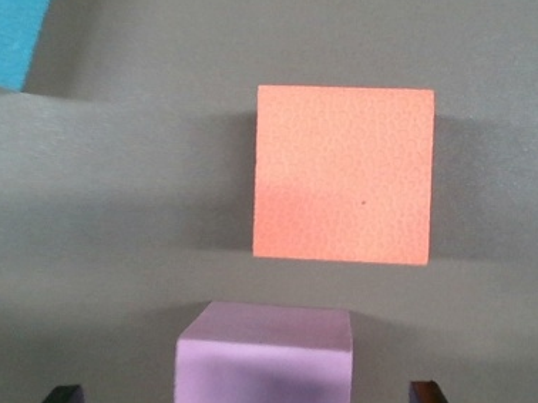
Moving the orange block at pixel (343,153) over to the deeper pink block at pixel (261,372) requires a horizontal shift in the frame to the left.
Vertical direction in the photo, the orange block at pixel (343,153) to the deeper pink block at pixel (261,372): down.
